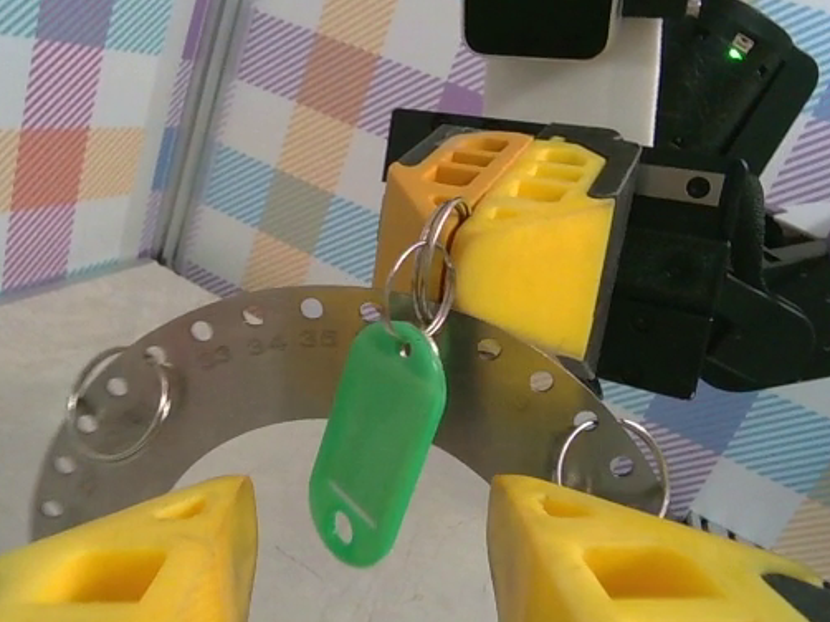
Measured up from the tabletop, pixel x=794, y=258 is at 0.335 m.
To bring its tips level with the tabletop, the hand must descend 0.299 m.
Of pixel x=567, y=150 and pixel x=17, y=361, pixel x=567, y=150 is higher.
